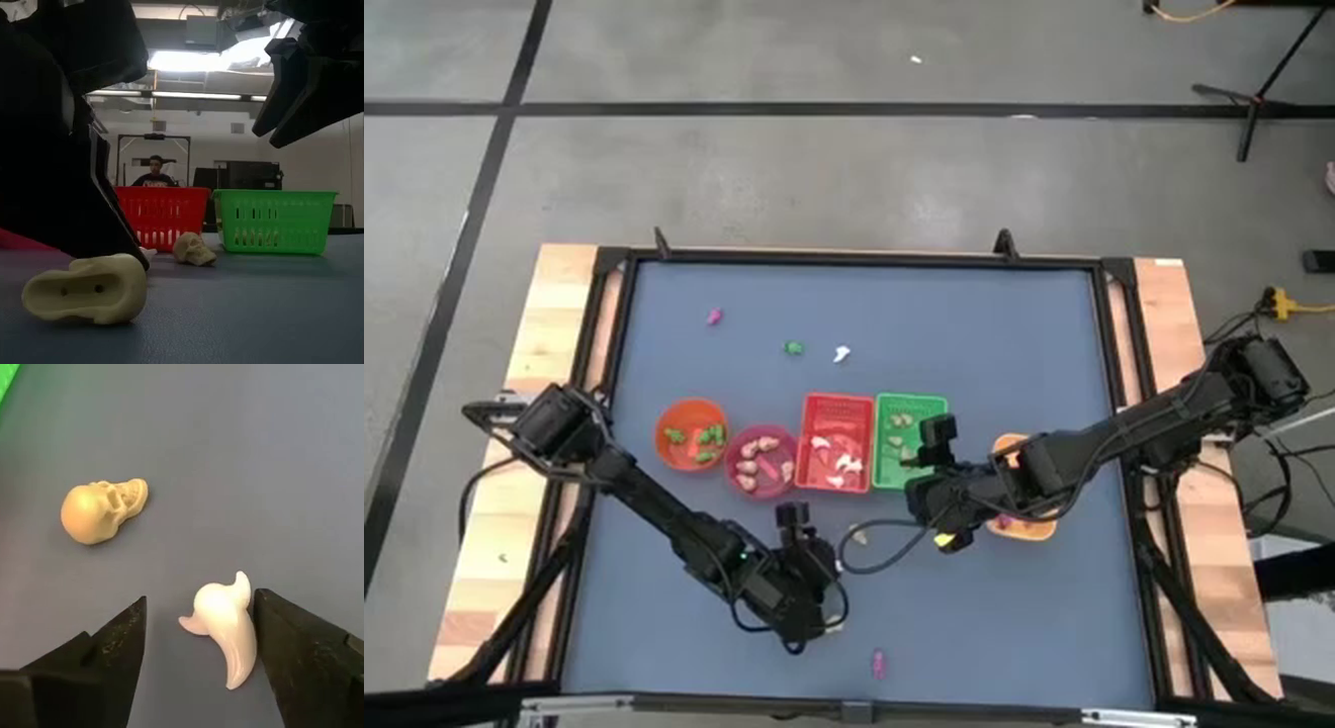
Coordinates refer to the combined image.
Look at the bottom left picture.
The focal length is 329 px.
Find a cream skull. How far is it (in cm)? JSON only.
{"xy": [102, 511], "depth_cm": 11.9}
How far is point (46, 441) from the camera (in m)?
0.163
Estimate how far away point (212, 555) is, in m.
0.127
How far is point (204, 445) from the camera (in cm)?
14.6
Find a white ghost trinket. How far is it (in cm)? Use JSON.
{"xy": [226, 636], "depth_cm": 10.2}
